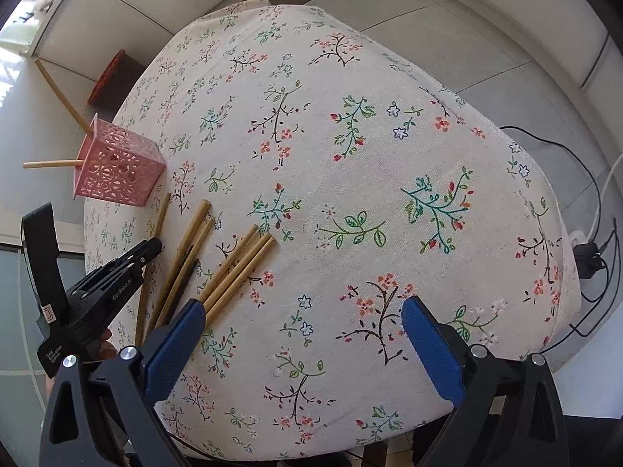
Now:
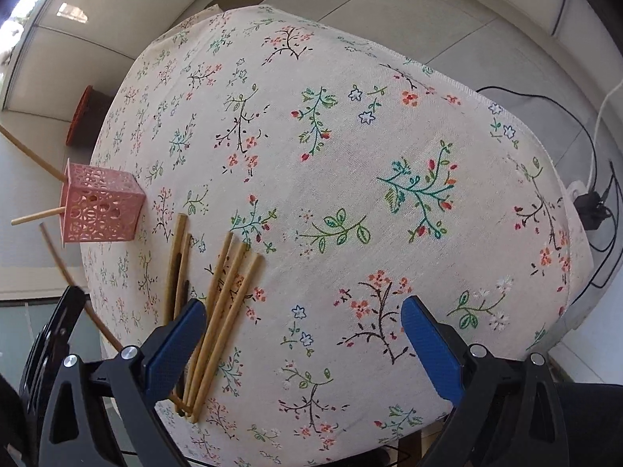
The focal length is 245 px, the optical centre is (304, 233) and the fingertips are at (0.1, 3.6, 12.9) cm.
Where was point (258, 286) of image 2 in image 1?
[268, 271]
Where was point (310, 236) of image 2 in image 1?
[329, 232]
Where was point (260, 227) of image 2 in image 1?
[281, 215]
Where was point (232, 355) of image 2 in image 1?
[227, 335]
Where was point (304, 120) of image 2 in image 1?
[342, 124]
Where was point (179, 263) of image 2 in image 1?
[191, 237]
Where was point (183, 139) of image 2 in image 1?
[216, 118]
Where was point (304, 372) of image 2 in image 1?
[298, 361]
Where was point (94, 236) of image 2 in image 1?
[106, 195]
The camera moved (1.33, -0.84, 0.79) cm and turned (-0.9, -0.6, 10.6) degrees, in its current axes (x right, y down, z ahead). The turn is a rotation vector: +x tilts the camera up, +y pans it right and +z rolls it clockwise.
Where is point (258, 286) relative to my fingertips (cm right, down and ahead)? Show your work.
Same point in image 1: (268, 271)
Lens distortion: small
Without the rotation = (268, 271) rotated by (0.9, 0.6, -10.6) degrees = (278, 273)
Shift in x = 278 - 258 = 20 px
Pixels from centre = 278 - 304 = -26 px
Depth = (focal length * move right - pixels from centre * move ahead) / shift = (245 * 1.33 - (-26) * 0.79) / 20 = (325.85 - (-20.54)) / 20 = 346.39 / 20 = 17.3 cm
Right of the camera ≈ -3.3 cm
Down from the camera ≈ 3.9 cm
From the fingertips = (right, down, depth) - fingertips = (-3.3, 3.9, 17.3) - (0.1, 3.6, 12.9) = (-3.4, 0.3, 4.4) cm
Between the fingers? no
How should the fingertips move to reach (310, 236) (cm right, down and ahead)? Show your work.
Same point in image 1: (329, 232)
Lens distortion: small
Without the rotation = (329, 232) rotated by (0.9, 0.6, -10.6) degrees = (331, 223)
Shift in x = 331 - 310 = 21 px
Pixels from centre = 331 - 304 = 27 px
Depth = (focal length * move right - pixels from centre * move ahead) / shift = (245 * 1.33 - 27 * 0.79) / 21 = (325.85 - 21.33) / 21 = 304.52 / 21 = 14.5 cm
Right of the camera = (x - centre x) * depth / focal length = (310 - 304) * 14.5 / 245 = 0.4 cm
Down from the camera = (y - centre y) * depth / focal length = (236 - 233) * 14.5 / 245 = 0.2 cm
From the fingertips = (right, down, depth) - fingertips = (0.4, 0.2, 14.5) - (0.1, 3.6, 12.9) = (0.3, -3.4, 1.6) cm
Between the fingers? no
